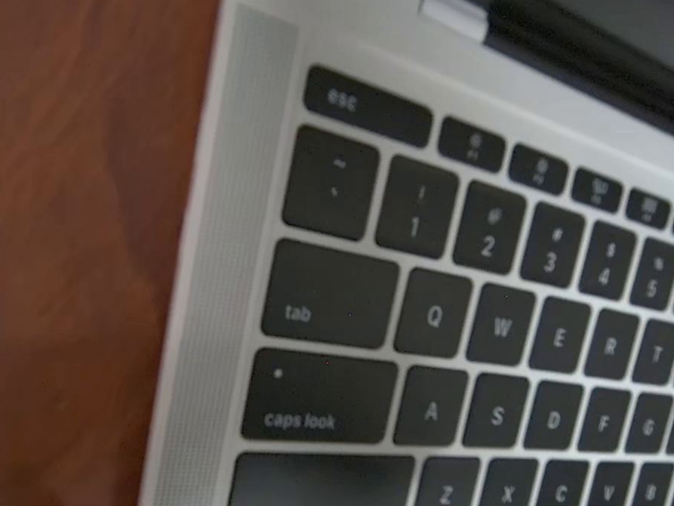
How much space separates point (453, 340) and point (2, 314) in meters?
0.083

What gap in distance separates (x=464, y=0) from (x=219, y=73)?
49 millimetres

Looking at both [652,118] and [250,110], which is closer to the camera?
[250,110]

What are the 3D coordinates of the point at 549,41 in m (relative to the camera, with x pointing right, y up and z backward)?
(0.043, 0.039, -0.109)

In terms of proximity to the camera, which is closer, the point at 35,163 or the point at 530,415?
the point at 35,163

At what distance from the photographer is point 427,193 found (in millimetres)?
100

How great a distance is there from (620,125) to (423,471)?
0.084 m

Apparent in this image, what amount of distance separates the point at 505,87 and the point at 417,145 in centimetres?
2.3

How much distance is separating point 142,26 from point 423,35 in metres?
0.049

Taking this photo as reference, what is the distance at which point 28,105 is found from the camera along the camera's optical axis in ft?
0.252

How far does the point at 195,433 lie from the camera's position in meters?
0.086

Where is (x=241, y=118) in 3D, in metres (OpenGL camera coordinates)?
(-0.016, 0.020, -0.084)

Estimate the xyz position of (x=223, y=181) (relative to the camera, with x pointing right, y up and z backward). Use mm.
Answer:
(-19, 11, -83)

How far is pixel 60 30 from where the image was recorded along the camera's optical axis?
0.255 feet

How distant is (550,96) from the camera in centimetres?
11.0

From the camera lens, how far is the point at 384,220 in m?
0.097

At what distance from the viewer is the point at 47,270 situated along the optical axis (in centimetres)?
8.0

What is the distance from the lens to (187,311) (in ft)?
0.274

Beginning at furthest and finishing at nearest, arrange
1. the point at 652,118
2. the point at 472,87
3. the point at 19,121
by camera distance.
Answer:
the point at 652,118, the point at 472,87, the point at 19,121

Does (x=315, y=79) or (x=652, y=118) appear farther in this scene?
(x=652, y=118)

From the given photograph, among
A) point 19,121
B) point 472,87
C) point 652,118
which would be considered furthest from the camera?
point 652,118

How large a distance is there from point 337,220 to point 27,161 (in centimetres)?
5.1

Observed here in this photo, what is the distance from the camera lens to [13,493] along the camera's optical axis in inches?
3.15
